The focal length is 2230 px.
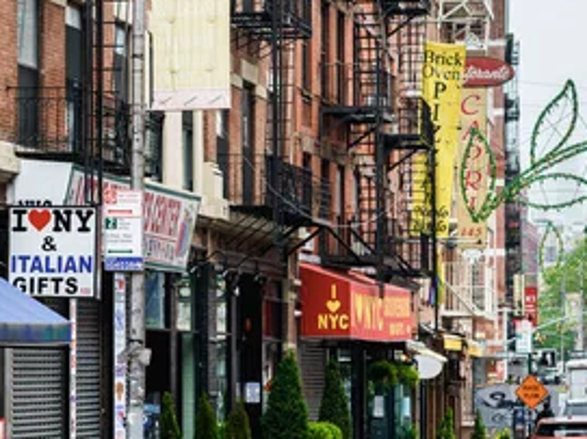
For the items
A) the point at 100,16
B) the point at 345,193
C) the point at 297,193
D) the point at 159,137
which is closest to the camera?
the point at 100,16

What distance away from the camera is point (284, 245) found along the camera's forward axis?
46453 mm

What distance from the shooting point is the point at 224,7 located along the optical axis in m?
27.9

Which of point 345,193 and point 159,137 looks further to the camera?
point 345,193

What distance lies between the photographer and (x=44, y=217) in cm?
3025

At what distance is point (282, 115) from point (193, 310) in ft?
23.4

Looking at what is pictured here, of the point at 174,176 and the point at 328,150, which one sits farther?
the point at 328,150

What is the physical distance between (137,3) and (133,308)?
3.49 meters

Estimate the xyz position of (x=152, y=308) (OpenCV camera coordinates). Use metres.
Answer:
(-2.37, 1.50, 37.62)

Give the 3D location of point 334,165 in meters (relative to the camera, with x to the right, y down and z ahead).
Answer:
(0.96, -1.27, 52.29)

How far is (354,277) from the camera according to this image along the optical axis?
169ft

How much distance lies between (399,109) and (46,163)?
2697 centimetres

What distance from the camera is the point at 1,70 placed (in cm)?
3105

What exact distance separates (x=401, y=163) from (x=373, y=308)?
8.45 metres

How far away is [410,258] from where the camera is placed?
196 ft

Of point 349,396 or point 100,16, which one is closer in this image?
point 100,16

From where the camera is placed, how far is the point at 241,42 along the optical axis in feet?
143

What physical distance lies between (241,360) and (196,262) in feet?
17.2

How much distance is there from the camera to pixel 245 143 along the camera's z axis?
4429 centimetres

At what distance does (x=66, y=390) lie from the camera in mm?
33308

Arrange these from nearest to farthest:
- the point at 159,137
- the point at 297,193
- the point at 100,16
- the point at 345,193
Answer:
the point at 100,16, the point at 159,137, the point at 297,193, the point at 345,193

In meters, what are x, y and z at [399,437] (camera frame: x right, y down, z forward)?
(2.72, 5.61, 57.54)

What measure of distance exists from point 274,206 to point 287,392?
3857 mm
